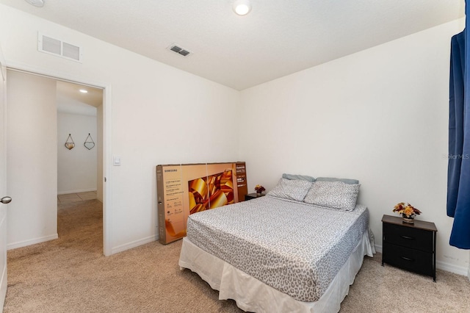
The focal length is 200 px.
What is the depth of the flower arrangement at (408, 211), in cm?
217.2
